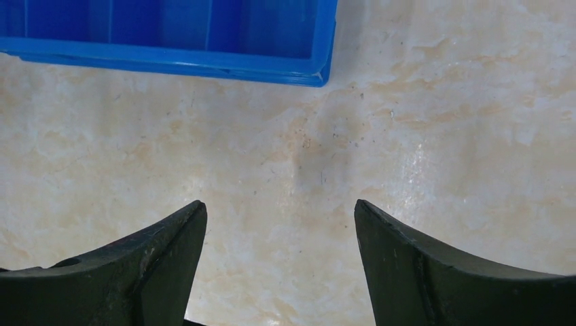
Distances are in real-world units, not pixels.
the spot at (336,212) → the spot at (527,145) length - 164 mm
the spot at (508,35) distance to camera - 228 mm
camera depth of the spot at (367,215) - 128 mm
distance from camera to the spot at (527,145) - 234 mm
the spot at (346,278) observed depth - 278 mm
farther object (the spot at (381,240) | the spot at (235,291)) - the spot at (235,291)
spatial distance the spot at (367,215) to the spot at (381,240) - 20 mm
